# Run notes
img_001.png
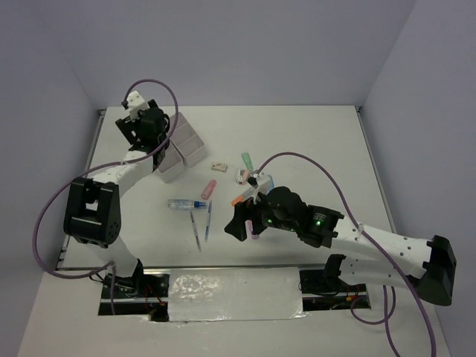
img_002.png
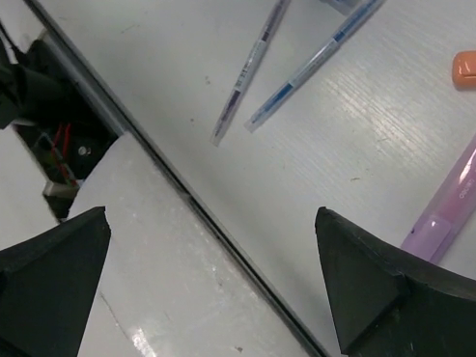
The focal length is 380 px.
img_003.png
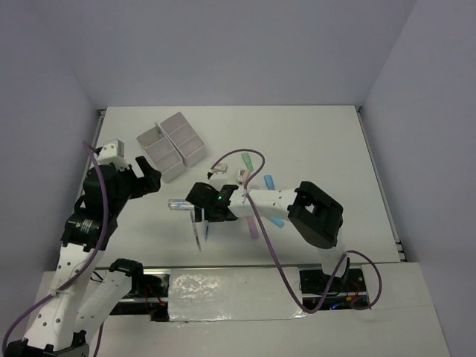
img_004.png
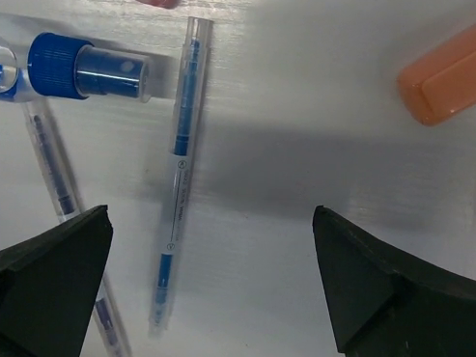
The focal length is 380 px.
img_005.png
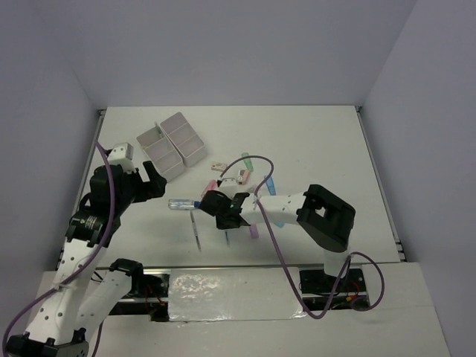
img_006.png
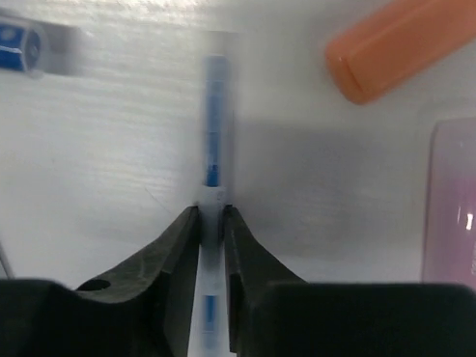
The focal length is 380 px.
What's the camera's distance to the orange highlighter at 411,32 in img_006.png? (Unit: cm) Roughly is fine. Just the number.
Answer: 11
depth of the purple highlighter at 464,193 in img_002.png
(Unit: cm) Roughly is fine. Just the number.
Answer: 25
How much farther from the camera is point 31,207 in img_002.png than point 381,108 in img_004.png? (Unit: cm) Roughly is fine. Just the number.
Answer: 32
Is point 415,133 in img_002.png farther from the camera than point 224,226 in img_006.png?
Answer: Yep
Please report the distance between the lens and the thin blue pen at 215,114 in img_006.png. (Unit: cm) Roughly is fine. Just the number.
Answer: 13
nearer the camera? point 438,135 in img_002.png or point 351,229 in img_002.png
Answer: point 351,229 in img_002.png
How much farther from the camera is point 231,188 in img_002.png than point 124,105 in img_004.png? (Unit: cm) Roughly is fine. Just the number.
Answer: 18
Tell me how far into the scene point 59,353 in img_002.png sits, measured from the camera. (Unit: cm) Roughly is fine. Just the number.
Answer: 11
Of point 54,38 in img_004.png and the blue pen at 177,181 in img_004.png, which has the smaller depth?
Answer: point 54,38 in img_004.png
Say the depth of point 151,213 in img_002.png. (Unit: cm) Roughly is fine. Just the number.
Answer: 37
